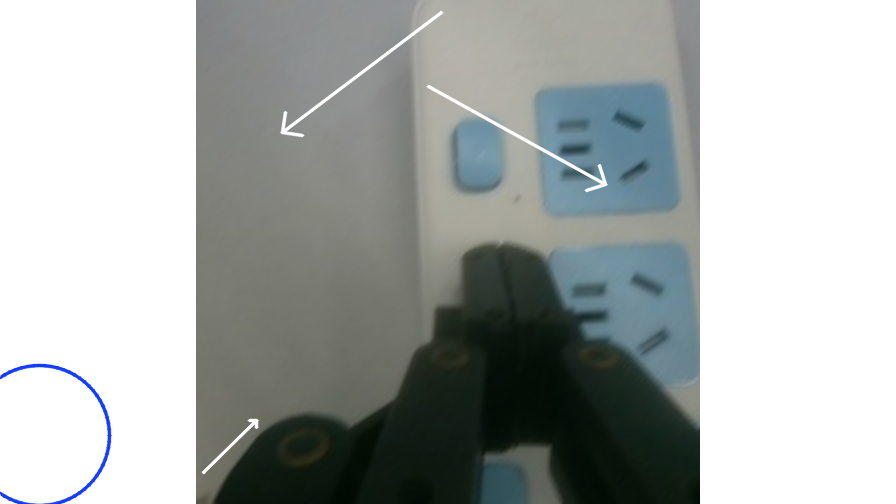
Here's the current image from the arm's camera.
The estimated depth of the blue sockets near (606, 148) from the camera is 0.116 m.
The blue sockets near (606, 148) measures 0.034 m across.
